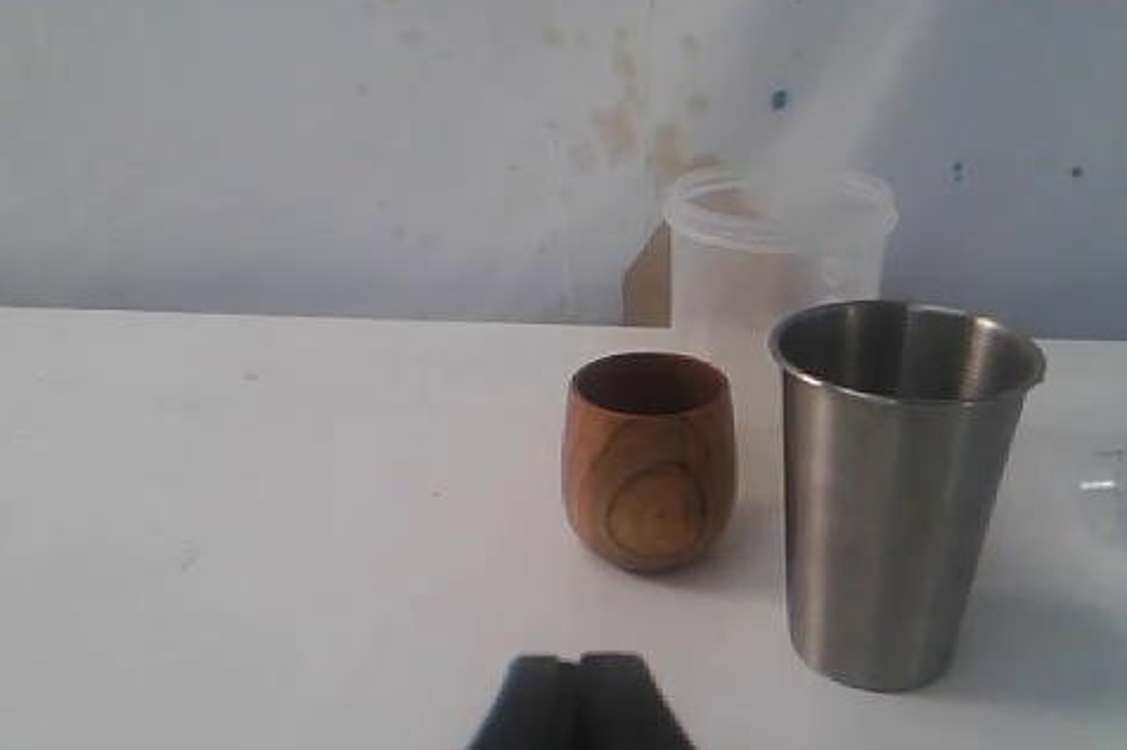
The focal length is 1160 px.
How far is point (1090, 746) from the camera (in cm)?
39.9
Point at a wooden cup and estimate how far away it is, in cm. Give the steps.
Position in the image: (647, 460)
Edge pixels: (649, 353), (649, 571)
Size in the image = 571 - 353 = 218 px
Physical size ≈ 9.4 cm
Distance from the camera = focal length * physical size / size in the image = 1160 * 9.4 / 218 = 50.0 cm
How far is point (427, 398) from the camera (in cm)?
66.4
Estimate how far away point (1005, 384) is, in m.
0.402
